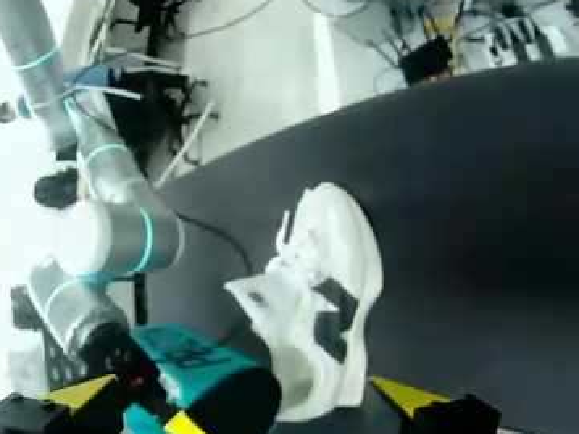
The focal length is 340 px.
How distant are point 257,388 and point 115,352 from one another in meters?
0.148

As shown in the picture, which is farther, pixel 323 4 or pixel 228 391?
pixel 323 4

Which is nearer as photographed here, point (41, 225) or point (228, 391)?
point (228, 391)

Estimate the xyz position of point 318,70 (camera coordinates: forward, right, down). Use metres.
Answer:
(1.553, 0.156, -0.716)

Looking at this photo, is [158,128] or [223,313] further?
[158,128]

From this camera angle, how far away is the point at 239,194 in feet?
2.046

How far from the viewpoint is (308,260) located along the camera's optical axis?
0.378 m

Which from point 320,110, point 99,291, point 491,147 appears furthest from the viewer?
point 320,110

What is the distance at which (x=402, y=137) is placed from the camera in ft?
1.244

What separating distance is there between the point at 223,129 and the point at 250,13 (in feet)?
2.677

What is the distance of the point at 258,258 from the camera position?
0.570 meters

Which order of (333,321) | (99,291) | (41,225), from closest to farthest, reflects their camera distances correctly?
(333,321) < (99,291) < (41,225)

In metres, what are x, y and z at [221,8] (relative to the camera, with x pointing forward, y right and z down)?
(2.344, -0.481, -1.697)

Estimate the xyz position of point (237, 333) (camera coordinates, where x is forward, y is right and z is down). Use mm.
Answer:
(604, -94, 216)

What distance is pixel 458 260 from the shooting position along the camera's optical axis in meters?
0.320

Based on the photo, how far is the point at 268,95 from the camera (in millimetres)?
1846

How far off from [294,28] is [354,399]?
1.846 metres

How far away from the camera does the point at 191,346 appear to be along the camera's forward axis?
0.635m

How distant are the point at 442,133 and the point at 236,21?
216.4cm

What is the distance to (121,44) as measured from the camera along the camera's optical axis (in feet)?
10.177

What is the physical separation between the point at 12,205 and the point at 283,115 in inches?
99.45

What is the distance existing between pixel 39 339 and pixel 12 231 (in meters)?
1.020

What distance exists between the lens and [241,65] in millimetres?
2083
